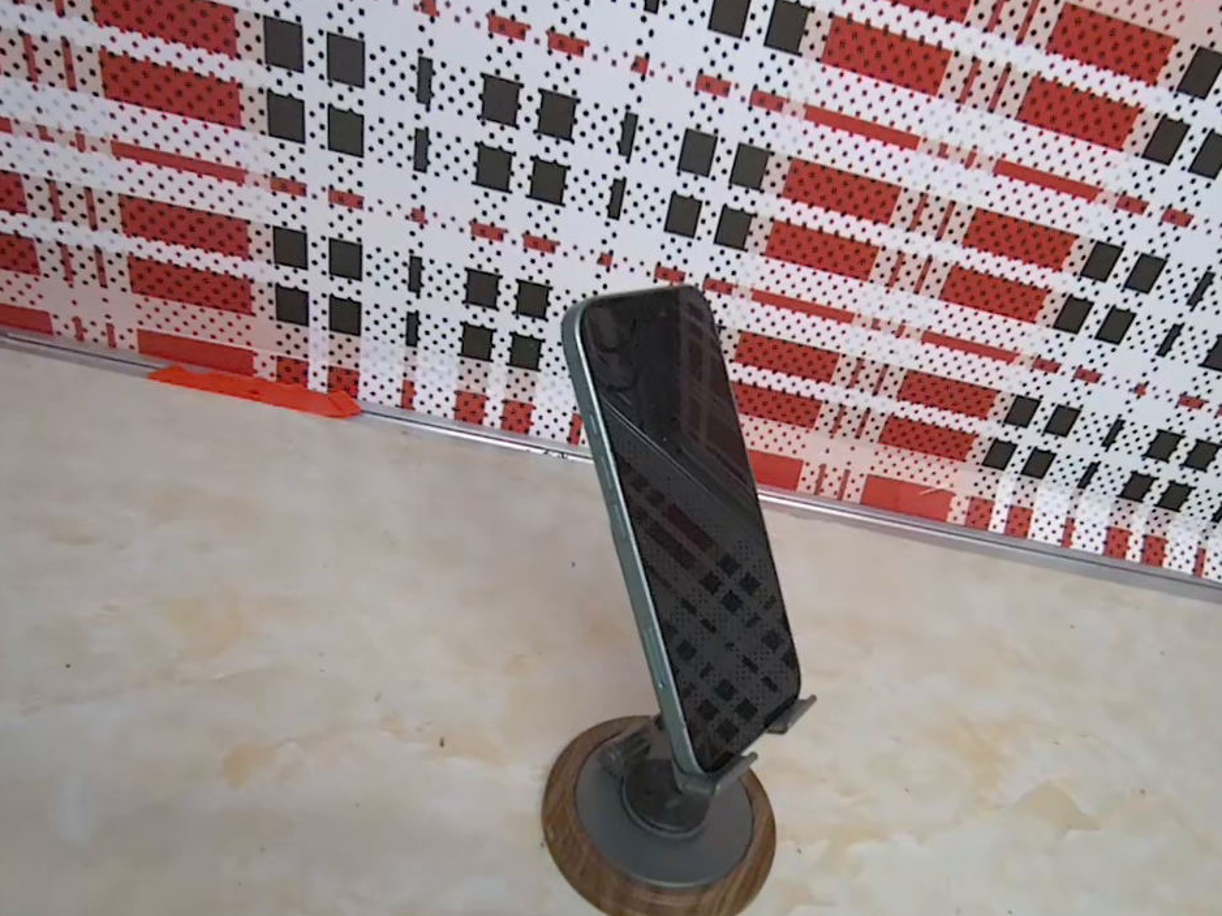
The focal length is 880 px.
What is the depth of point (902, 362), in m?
0.579
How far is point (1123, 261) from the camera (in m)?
0.538
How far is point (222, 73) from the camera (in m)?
0.457
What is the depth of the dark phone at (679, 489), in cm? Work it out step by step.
Physical span ≈ 14.5 cm
Edges: (631, 294), (744, 748)
Apparent span = √((744 - 631)² + (748 - 294)²) = 468 px
Distance from the camera = focal length × physical span / apparent span = 880 × 14.5 / 468 = 27.3 cm
